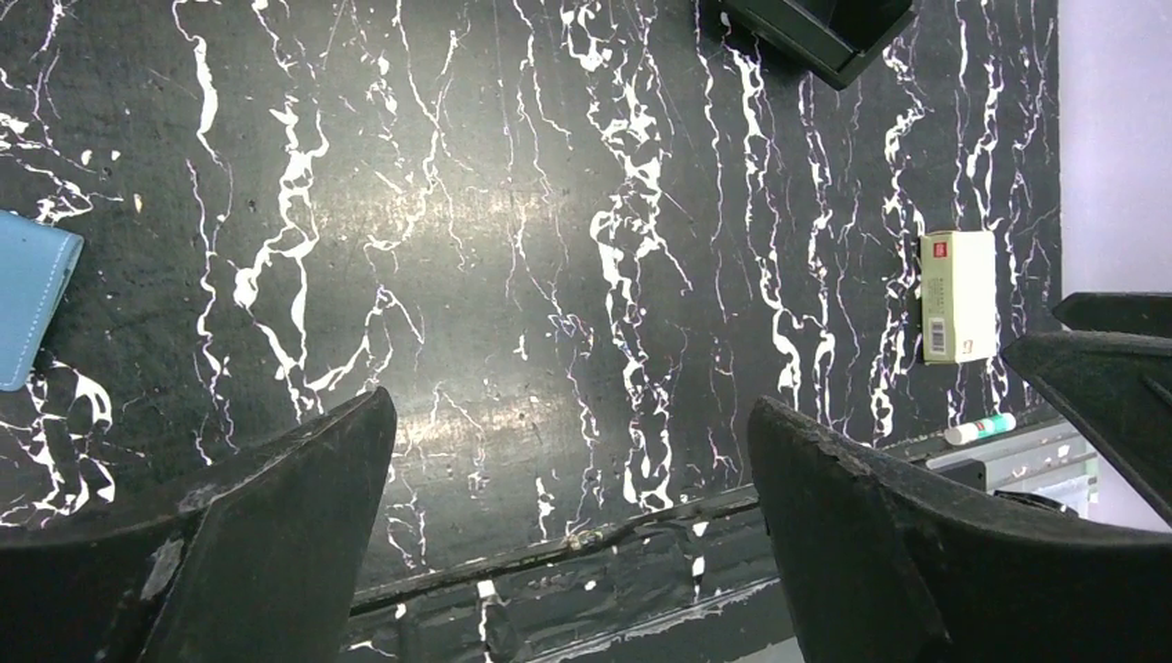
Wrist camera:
**Question:** how long is the thing, the small printed box
**Answer:** 4 inches

**Question:** Determine whether the small printed box is wider than 1.6 inches. (yes/no)
**Answer:** Yes

**Question:** Need depth of the card holder from the camera.
**Answer:** 11 inches

**Question:** Tell me the distance from the camera to the small printed box.
**Answer:** 20 inches

